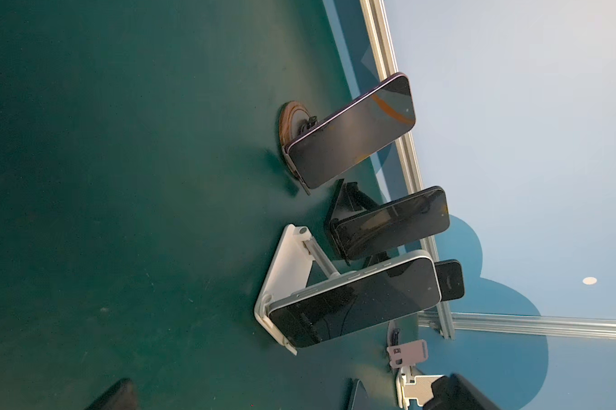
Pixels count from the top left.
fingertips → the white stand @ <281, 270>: 20.7 cm
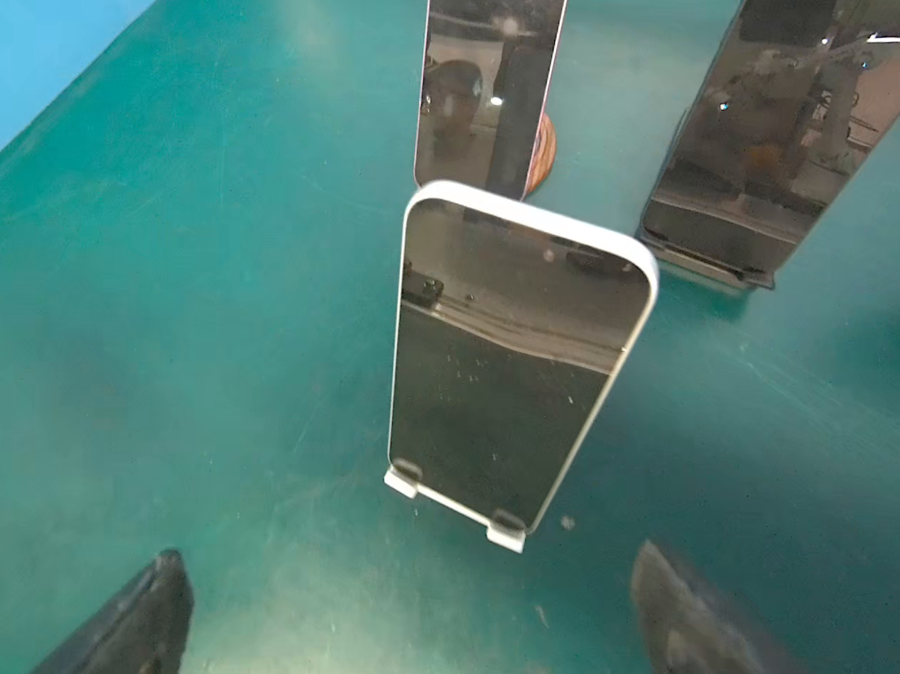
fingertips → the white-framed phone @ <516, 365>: 9.6 cm
